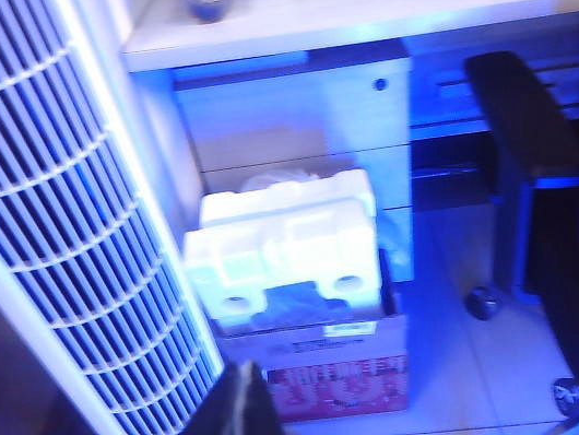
In the left-right direction, how far is the white slatted grille at (27, 153) from the fingers? Reply in plain English. Roughly 6.7 inches to the left.
Is the gripper going to be short of the white slatted grille at (27, 153) even after moving 20 inches in the direction it points? Answer yes or no. No.
